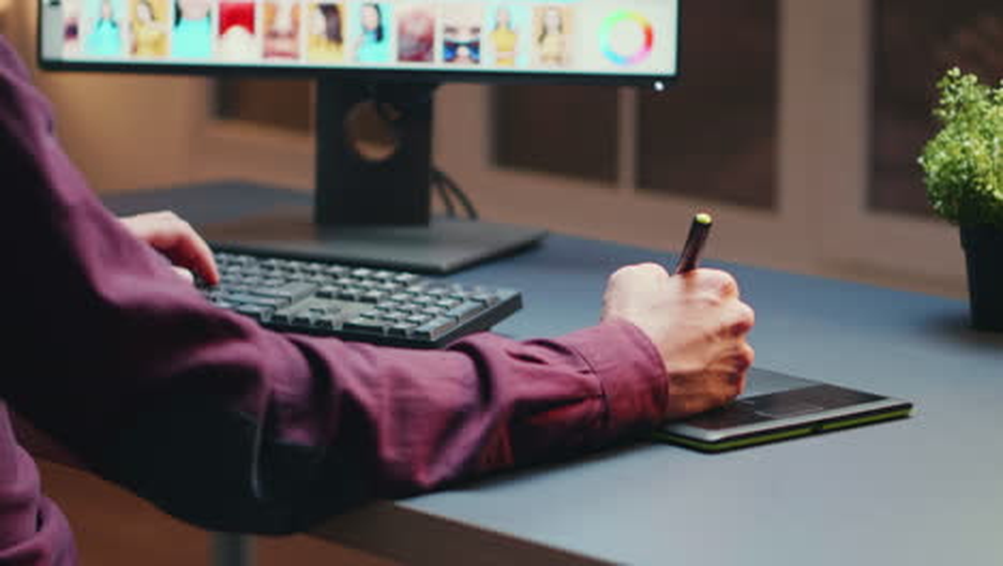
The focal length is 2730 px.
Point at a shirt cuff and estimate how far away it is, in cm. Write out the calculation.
Location: (624, 374)
Endpoints: (601, 324), (650, 427)
Span in the image = √((650 − 601)² + (427 − 324)²) = 114 px
Physical span ≈ 7.3 cm
Depth = focal length × physical span ÷ span in the image = 2730 × 7.3 ÷ 114 = 174.8 cm
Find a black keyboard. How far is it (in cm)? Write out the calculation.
Location: (354, 301)
Endpoints: (200, 288), (517, 309)
Span in the image = √((517 − 200)² + (309 − 288)²) = 318 px
Physical span ≈ 22.8 cm
Depth = focal length × physical span ÷ span in the image = 2730 × 22.8 ÷ 318 = 195.7 cm
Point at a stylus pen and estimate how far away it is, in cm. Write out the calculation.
Location: (695, 243)
Endpoints: (680, 273), (706, 213)
Span in the image = √((706 − 680)² + (273 − 213)²) = 65 px
Physical span ≈ 4.3 cm
Depth = focal length × physical span ÷ span in the image = 2730 × 4.3 ÷ 65 = 180.6 cm
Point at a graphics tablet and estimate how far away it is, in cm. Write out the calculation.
Location: (781, 414)
Endpoints: (656, 432), (911, 404)
Span in the image = √((911 − 656)² + (432 − 404)²) = 257 px
Physical span ≈ 16.8 cm
Depth = focal length × physical span ÷ span in the image = 2730 × 16.8 ÷ 257 = 178.5 cm
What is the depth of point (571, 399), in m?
1.719
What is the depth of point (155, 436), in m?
1.616
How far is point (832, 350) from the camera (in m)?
1.987
